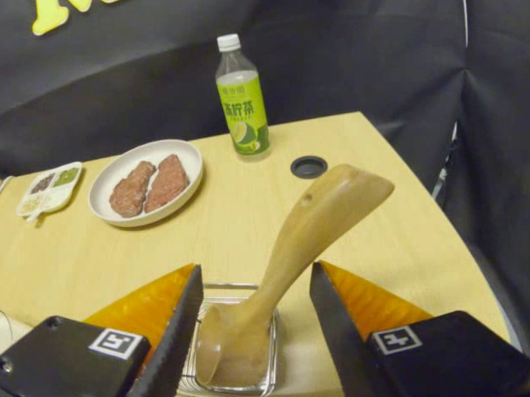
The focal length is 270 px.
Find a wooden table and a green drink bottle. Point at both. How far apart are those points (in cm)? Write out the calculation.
Wooden table: pixel (249, 207), depth ≈ 34.6 cm
Green drink bottle: pixel (241, 101), depth ≈ 36.6 cm
Offset in the image plane ≈ 16.2 cm
Depth offset = 36.6 − 34.6 = 2.0 cm
Total distance = √(offset in the image plane² + depth offset²) = √(16.2² + 2.0²) = 16.3 cm
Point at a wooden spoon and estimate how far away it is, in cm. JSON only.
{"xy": [300, 233], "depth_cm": 11.2}
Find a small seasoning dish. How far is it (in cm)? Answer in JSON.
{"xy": [49, 188], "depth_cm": 46.1}
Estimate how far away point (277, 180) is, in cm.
37.9
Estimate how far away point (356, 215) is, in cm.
10.4
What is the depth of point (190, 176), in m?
0.412
